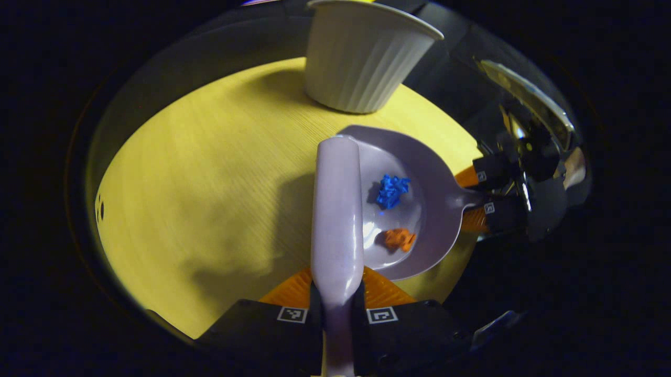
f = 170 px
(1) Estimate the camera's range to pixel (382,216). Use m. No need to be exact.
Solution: 0.20 m
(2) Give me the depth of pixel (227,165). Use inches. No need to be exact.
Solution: 7 in
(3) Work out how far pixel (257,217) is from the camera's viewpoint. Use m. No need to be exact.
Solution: 0.18 m
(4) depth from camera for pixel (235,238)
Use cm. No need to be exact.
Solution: 16 cm
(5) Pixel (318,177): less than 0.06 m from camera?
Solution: no
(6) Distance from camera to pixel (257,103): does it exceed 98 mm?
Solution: yes
